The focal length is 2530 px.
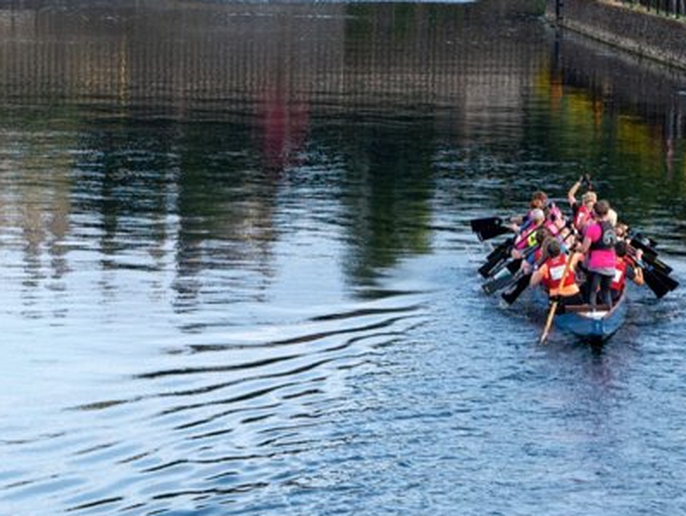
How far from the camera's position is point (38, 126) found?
6339 cm

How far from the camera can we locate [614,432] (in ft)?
101

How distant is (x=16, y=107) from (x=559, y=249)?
3299cm

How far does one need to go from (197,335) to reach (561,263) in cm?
550

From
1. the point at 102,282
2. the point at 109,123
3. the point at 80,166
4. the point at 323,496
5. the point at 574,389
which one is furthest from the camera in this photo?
the point at 109,123

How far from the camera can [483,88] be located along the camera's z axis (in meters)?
77.6

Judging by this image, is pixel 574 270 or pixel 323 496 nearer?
pixel 323 496

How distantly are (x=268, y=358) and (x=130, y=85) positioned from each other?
42.3m

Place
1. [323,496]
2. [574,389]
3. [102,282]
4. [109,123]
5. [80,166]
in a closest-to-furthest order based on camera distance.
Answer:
1. [323,496]
2. [574,389]
3. [102,282]
4. [80,166]
5. [109,123]

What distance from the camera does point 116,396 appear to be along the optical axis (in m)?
31.8

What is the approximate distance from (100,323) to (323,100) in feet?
120

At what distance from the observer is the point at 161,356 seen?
34.2m

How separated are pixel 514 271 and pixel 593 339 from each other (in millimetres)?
3877

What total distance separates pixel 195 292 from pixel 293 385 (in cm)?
670

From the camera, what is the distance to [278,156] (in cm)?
5771

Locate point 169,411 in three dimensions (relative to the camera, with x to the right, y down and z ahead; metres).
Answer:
(-2.12, 1.87, 30.96)

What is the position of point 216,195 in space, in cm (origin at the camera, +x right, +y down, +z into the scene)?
(-252, -124, 5046)

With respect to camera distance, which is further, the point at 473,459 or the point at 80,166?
the point at 80,166

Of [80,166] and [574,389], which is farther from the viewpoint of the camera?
[80,166]

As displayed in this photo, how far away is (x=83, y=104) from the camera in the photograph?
69731 millimetres

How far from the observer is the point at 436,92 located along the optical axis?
76232mm

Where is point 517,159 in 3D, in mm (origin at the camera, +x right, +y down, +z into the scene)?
(4016, -2256, 58221)

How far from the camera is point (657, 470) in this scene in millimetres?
29121
